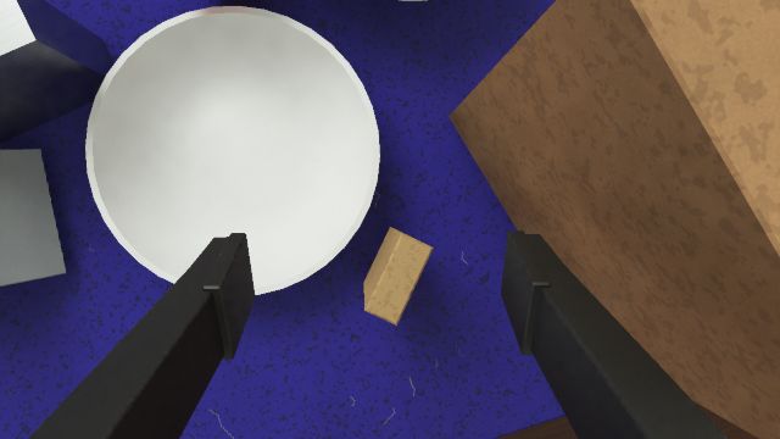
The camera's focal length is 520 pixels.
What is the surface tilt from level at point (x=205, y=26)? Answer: 61°
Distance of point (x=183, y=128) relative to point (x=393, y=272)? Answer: 5.5 inches
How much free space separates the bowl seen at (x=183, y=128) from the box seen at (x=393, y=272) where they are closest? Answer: 0.6 inches
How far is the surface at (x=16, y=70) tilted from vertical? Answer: 0°
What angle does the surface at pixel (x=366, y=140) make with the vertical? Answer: 30°
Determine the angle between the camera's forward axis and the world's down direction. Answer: 3°
